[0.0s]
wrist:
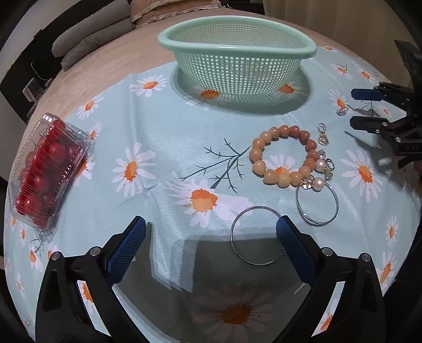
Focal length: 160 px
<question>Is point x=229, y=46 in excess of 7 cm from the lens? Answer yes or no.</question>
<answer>Yes.</answer>
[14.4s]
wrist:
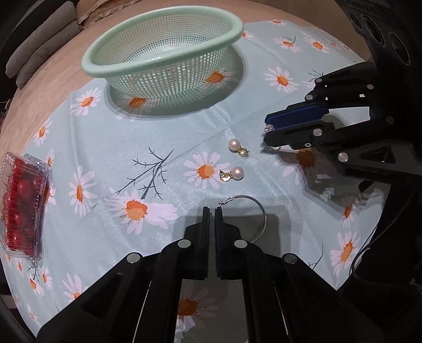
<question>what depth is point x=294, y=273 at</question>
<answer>5.3 cm.</answer>
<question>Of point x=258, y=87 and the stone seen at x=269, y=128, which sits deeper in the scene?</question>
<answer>Point x=258, y=87.</answer>
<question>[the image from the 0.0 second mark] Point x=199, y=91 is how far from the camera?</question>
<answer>17.4 cm.</answer>
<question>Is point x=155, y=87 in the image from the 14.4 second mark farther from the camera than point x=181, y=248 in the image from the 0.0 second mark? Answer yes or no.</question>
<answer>Yes.</answer>
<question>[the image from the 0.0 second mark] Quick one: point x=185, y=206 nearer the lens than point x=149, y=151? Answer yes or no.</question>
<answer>Yes.</answer>
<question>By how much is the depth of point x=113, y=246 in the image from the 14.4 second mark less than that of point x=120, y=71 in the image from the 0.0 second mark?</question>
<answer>18.6 cm.</answer>
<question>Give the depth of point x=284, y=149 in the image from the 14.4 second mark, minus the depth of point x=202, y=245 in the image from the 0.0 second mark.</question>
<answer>5.1 cm.</answer>
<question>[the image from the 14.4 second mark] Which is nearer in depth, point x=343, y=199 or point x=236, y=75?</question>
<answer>Point x=343, y=199.</answer>
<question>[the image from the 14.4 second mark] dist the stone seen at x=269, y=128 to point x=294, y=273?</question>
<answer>11.8 cm.</answer>
